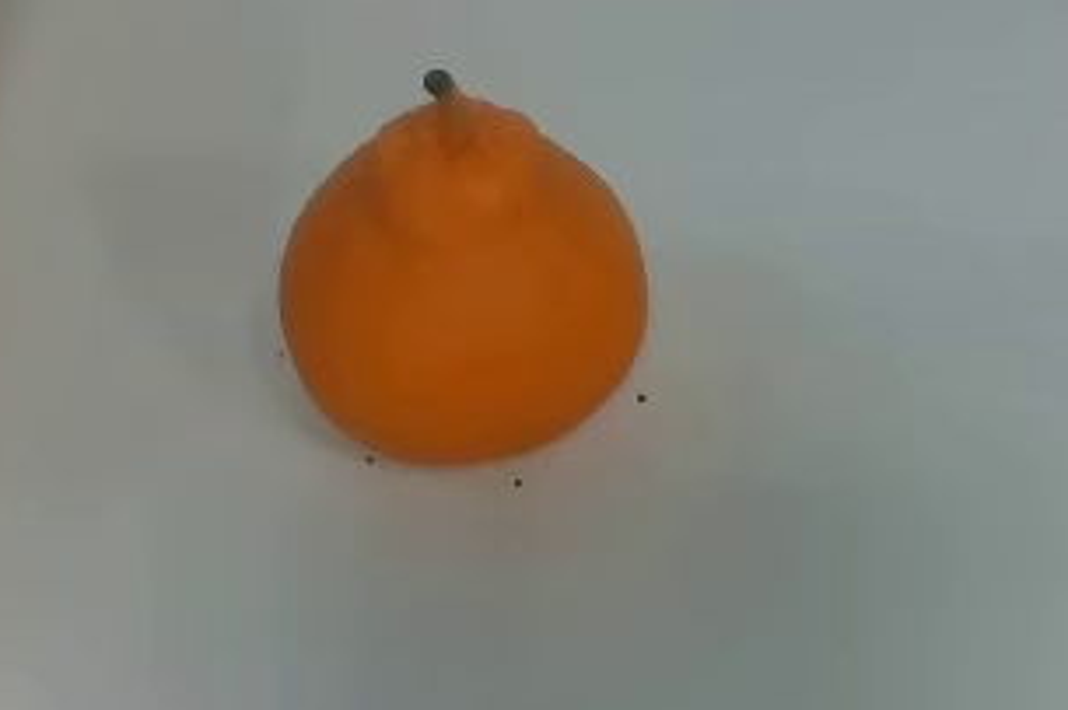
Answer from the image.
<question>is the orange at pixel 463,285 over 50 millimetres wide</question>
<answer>Yep</answer>
